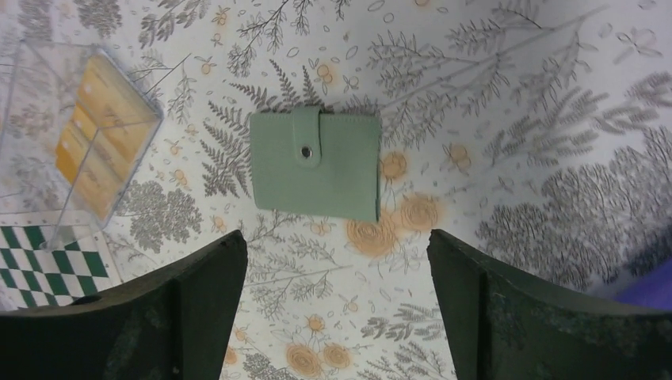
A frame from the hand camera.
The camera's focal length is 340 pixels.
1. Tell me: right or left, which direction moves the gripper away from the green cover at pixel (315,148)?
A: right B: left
A
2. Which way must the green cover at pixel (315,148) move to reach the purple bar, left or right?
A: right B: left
A
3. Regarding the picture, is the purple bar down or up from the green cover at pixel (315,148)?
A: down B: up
A
